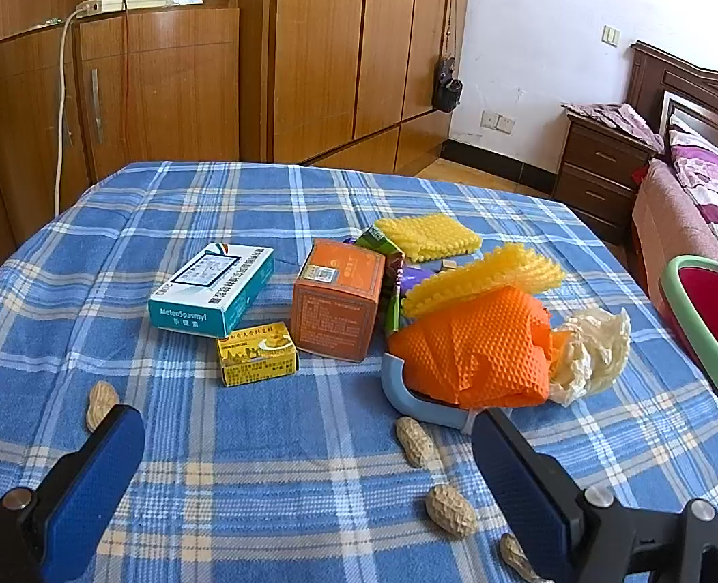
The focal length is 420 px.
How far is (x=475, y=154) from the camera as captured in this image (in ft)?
7.284

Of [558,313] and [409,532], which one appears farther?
[558,313]

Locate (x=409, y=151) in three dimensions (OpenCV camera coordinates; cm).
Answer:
(22.7, -60.4, 174.7)

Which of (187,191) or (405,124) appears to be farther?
(405,124)

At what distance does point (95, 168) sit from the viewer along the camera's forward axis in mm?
691

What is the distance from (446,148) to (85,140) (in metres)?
1.991

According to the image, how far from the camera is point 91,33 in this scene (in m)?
0.531

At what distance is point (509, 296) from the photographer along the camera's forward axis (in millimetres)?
205

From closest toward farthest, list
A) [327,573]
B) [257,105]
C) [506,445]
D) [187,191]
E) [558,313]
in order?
[506,445] → [327,573] → [558,313] → [187,191] → [257,105]

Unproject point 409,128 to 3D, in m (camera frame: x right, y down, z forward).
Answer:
(0.218, -0.668, 1.632)

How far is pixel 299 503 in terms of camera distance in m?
0.166

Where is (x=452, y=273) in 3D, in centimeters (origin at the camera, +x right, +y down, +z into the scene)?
(4.9, -0.9, 21.9)

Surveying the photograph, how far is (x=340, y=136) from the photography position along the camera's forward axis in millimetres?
1165

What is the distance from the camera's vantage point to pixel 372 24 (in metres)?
1.068

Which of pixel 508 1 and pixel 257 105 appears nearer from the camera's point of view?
pixel 257 105

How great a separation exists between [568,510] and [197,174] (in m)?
0.456

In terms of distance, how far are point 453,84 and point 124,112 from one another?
154.8cm

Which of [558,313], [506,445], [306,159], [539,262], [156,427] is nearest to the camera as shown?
[506,445]

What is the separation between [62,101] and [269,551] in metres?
0.678

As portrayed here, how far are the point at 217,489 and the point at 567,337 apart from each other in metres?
0.198

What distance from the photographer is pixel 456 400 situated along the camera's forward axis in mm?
191

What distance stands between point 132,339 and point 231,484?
0.115 m

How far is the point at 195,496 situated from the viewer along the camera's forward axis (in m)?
0.160
